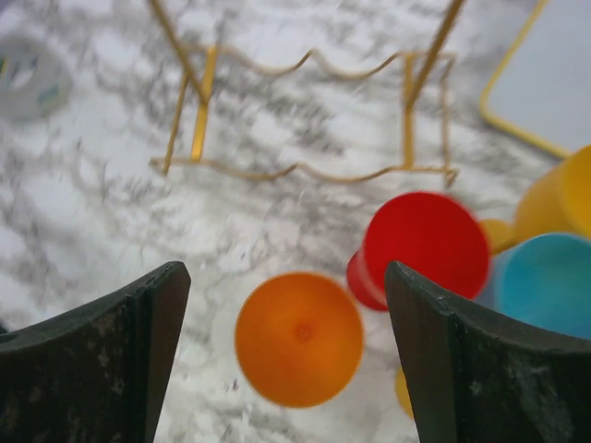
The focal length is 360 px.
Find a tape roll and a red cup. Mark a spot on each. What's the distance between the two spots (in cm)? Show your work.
Tape roll: at (30, 101), depth ≈ 45.2 cm
Red cup: at (426, 231), depth ≈ 27.4 cm
Gap in the image plane ≈ 46.5 cm
Depth gap = 45.2 − 27.4 = 17.8 cm
Total distance = √(gap in the image plane² + depth gap²) = √(46.5² + 17.8²) = 49.8 cm
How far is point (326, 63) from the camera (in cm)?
48.0
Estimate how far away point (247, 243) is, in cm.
41.7
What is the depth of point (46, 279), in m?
0.416
